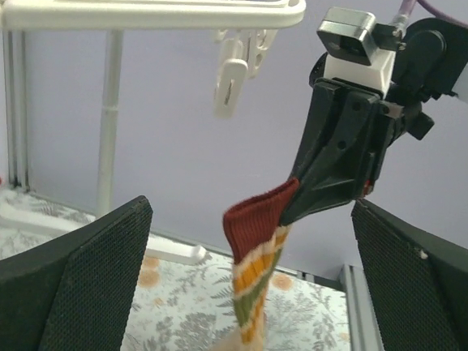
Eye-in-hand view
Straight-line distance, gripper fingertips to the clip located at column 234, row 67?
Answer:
Distance is 0.117 metres.
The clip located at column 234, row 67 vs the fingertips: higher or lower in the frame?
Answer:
The clip located at column 234, row 67 is higher in the frame.
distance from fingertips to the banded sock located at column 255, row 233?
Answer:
That's about 0.112 metres.
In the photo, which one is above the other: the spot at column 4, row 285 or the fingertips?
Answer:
In the photo, the fingertips are above the spot at column 4, row 285.
